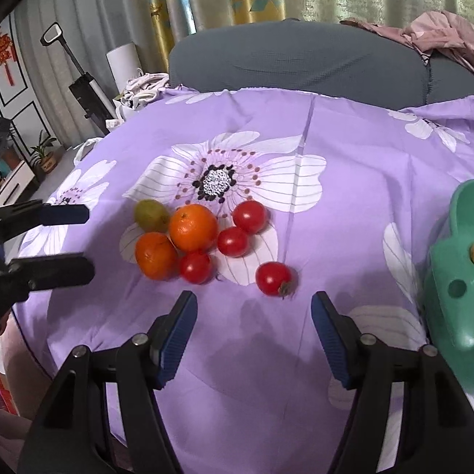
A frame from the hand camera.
Operator: Which is closest to the camera between the green fruit near 151,216 and the small red fruit near 273,275?
Robot: Should be the small red fruit.
Operator: Please work out how wide the small red fruit near 273,275 is.
Robot: My estimate is 1.1 in.
Operator: distance the small red fruit near 273,275 and the green fruit near 151,216
Robot: I'd say 5.4 in.
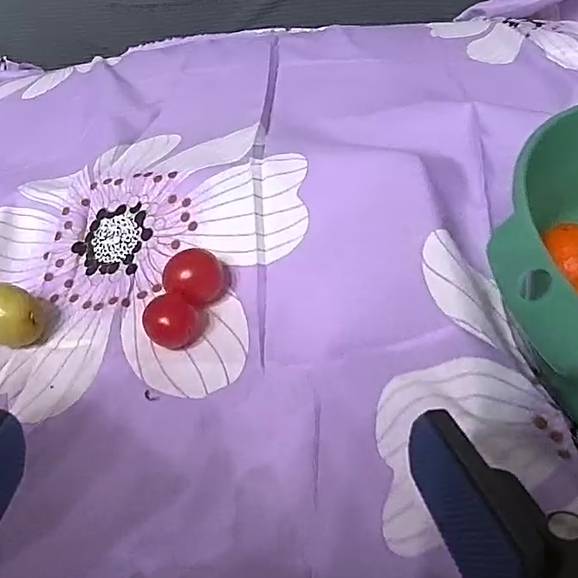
Operator: Please work out how wide the bright red tomato near 193,274 is.
Robot: My estimate is 1.3 in.
Operator: distance the bright red tomato near 193,274 and the green fruit near 5,313
Robot: I'd say 4.2 in.
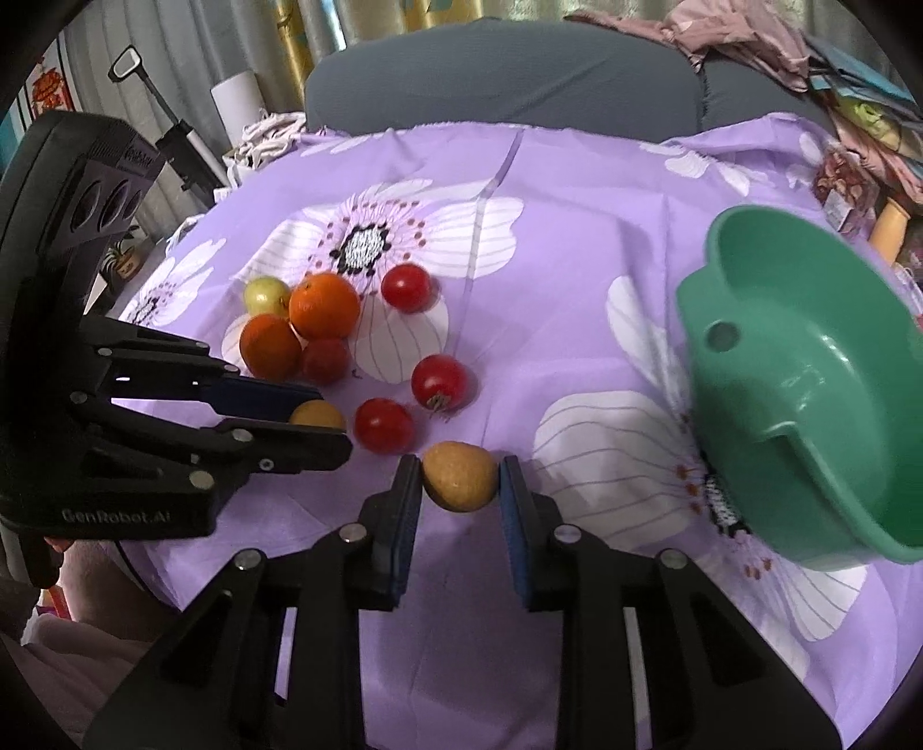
Operator: Please work out how wide the small red tomato near 382,426 is.
Robot: My estimate is 1.0 in.
Operator: distance the small red tomato near 382,426 and the small orange fruit near 325,306
Robot: I'd say 3.5 in.
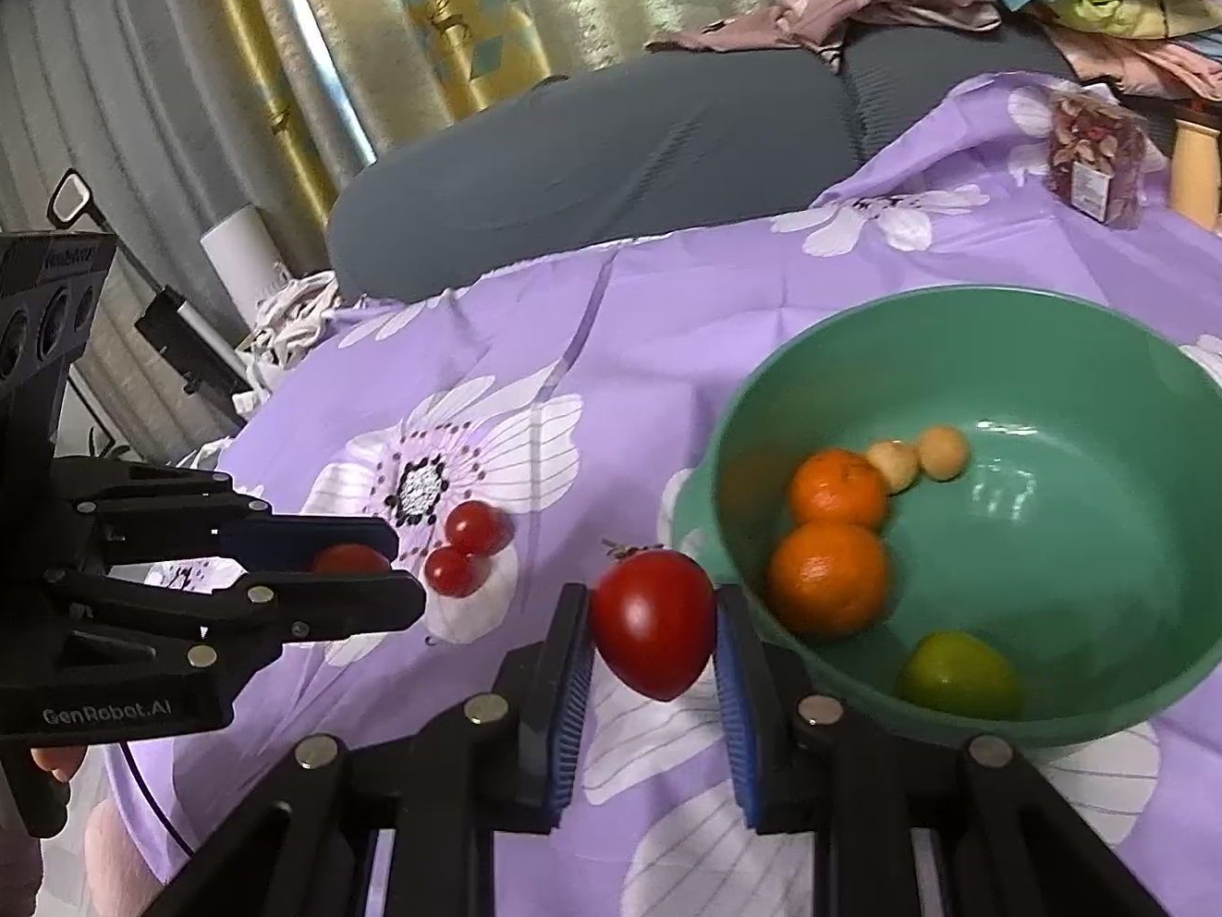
Operator: distance the bright red tomato near 652,612 and the green fruit near 955,674
Robot: I'd say 4.4 in.
